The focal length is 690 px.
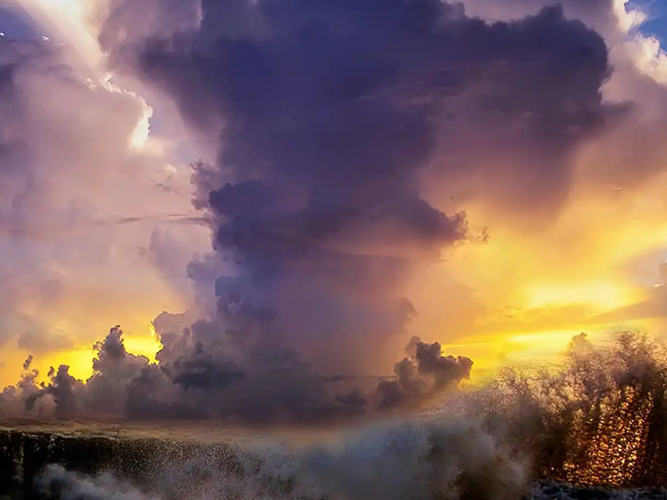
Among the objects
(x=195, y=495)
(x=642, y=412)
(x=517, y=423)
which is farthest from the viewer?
(x=642, y=412)

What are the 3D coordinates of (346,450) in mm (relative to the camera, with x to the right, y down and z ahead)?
(269, 4217, 14265)

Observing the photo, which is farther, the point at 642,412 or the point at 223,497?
the point at 642,412

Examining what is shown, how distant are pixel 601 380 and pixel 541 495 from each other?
23.9ft

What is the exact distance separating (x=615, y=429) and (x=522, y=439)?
472 cm

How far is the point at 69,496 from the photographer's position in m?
11.5

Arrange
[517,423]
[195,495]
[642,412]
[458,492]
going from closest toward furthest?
[195,495] < [458,492] < [517,423] < [642,412]

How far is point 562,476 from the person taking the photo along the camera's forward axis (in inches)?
724

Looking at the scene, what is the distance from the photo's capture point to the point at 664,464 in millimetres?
20296

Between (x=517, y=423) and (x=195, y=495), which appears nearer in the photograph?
(x=195, y=495)

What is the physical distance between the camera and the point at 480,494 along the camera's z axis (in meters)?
15.1

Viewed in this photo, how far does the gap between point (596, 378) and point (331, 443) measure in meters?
11.4

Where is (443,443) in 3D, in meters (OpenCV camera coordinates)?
(2.41, 4.31, 15.25)

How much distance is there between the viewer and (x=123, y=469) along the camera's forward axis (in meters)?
12.5

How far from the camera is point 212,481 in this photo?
1273 centimetres

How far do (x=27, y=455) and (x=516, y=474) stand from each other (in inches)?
424

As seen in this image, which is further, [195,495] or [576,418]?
[576,418]

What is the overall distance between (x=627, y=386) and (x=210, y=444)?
14.6 meters

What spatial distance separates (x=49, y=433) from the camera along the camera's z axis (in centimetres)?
1383

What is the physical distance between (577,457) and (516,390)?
7.76 ft

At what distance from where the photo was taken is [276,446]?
14.4 metres

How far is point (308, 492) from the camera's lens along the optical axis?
1261 centimetres

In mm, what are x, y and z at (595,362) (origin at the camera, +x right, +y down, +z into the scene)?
(8480, 3749, 23251)
